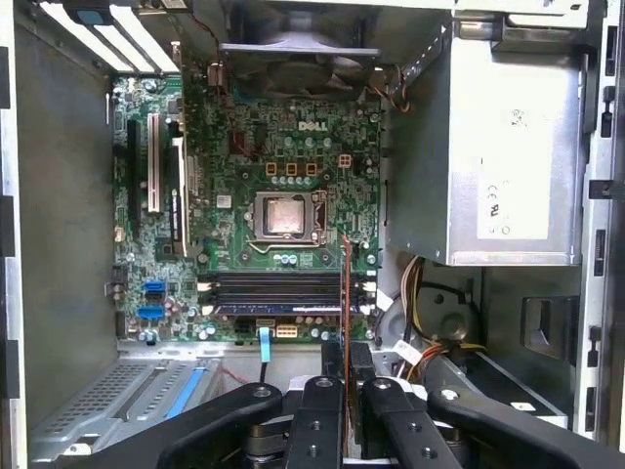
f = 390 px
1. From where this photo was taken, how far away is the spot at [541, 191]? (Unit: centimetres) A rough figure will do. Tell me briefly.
The spot at [541, 191] is at a depth of 23 cm.
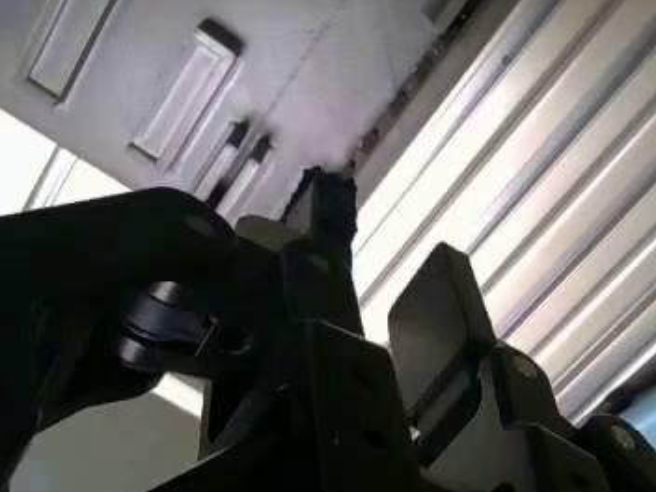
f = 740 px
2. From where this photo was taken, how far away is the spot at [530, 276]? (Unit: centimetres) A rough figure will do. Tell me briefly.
The spot at [530, 276] is at a depth of 32 cm.
